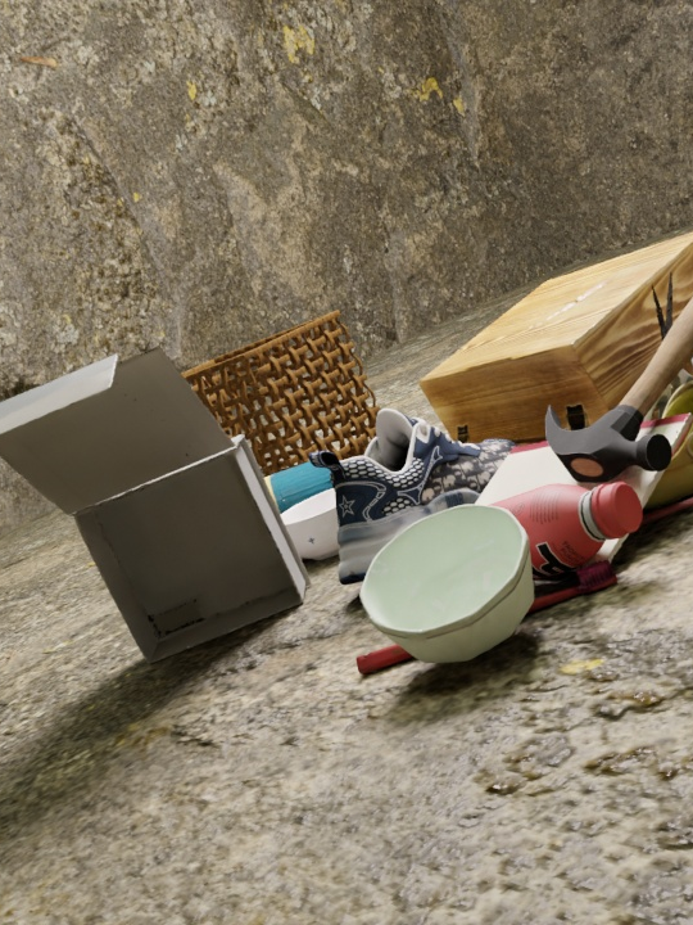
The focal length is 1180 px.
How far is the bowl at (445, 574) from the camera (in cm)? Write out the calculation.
Edges: (361, 583), (533, 583)
Real size across the line of sight: about 11.4 cm
Apparent size = 533 - 361 = 172 px
Depth = focal length * real size / apparent size = 1180 * 11.4 / 172 = 78.2 cm
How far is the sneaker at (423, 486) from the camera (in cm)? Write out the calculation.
Edges: (339, 566), (514, 442)
Real size across the line of sight: about 19.5 cm
Apparent size = sqrt((514 - 339)^2 + (566 - 442)^2) = 214 px
Depth = focal length * real size / apparent size = 1180 * 19.5 / 214 = 107.5 cm
